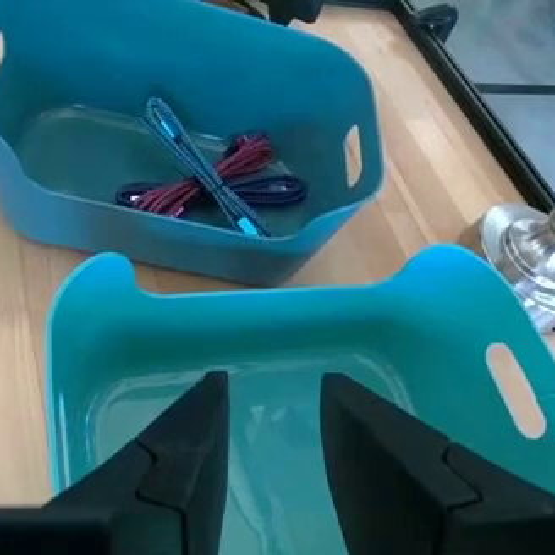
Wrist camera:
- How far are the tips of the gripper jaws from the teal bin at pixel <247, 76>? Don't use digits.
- forty-one centimetres
